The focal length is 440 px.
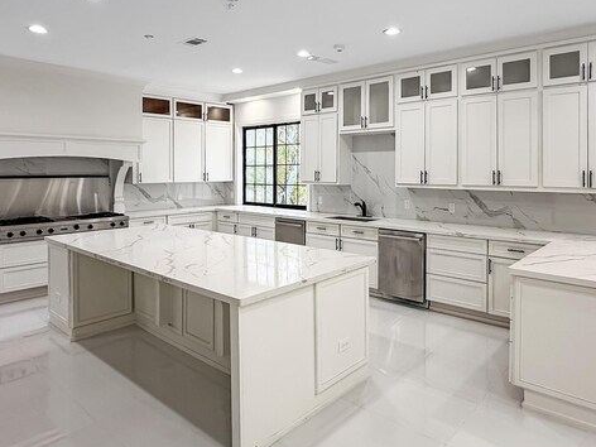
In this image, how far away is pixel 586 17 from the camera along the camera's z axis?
10.2 ft

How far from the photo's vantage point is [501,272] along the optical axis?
3765 mm

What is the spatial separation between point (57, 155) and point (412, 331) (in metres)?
4.38

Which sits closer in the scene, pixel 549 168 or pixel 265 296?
pixel 265 296

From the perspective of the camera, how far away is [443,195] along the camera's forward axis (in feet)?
15.5

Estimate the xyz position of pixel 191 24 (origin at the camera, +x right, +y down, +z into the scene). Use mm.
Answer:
(-867, -1636, 3562)

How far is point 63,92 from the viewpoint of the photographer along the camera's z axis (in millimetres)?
5197

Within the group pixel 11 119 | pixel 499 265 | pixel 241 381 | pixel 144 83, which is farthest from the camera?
pixel 144 83

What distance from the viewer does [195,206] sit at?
7.09 metres

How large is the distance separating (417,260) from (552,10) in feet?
8.11

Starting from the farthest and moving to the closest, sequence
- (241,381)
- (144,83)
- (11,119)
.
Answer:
1. (144,83)
2. (11,119)
3. (241,381)

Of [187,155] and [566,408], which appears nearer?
[566,408]

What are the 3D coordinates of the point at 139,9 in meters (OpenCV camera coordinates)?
(-1.17, -1.59, 3.24)

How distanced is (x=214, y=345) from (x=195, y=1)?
2.46 m

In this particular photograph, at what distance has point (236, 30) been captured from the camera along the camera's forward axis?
3710 millimetres

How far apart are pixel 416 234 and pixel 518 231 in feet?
3.13

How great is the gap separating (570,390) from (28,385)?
338 centimetres

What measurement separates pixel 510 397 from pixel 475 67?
2.95 meters

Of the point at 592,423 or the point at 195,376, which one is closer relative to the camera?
the point at 592,423

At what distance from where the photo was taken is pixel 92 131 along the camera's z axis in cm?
546

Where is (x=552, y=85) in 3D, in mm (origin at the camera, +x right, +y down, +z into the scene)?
(2214, -1201, 3550)

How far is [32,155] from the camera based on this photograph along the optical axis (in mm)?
5051

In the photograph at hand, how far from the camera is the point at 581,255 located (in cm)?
286
